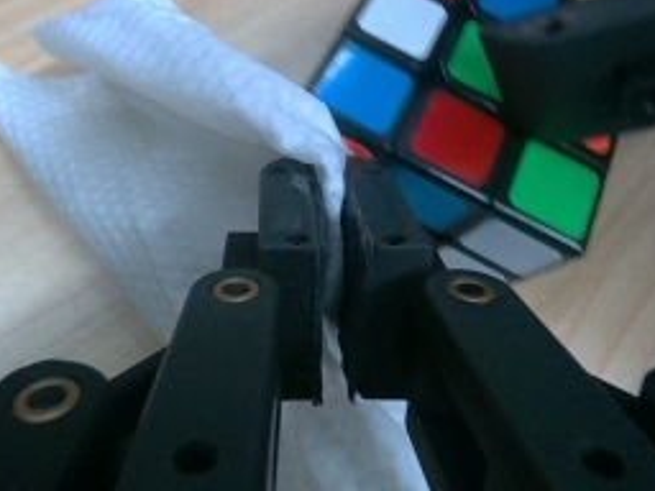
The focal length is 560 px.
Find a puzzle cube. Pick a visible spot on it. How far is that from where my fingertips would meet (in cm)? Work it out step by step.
Where the fingertips would meet: at (319, 216), depth ≈ 11.2 cm
Puzzle cube: at (500, 190), depth ≈ 9.7 cm
Forward = object depth − fingertip depth = 9.7 − 11.2 = -1.5 cm
Right of the fingertips ≈ 3.0 cm
Down from the fingertips ≈ -0.5 cm
Total distance = √(forward² + right² + down²) = √((-1.5)² + 3.0² + (-0.5)²) = 3.4 cm
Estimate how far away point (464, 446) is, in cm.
6.3
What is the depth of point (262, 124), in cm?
8.4
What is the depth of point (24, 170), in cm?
14.1
